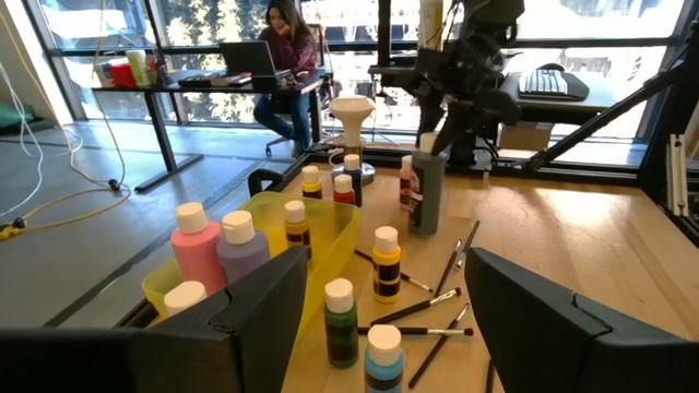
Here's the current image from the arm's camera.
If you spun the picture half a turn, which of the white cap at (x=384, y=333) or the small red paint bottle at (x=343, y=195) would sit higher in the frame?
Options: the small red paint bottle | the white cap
the white cap
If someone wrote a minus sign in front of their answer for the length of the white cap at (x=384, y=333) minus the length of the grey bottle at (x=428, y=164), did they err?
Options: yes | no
no
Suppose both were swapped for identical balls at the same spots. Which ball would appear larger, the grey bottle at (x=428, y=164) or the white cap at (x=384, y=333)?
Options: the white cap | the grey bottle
the white cap
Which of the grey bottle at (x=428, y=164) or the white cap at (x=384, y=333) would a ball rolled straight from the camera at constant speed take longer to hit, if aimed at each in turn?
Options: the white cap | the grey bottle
the grey bottle
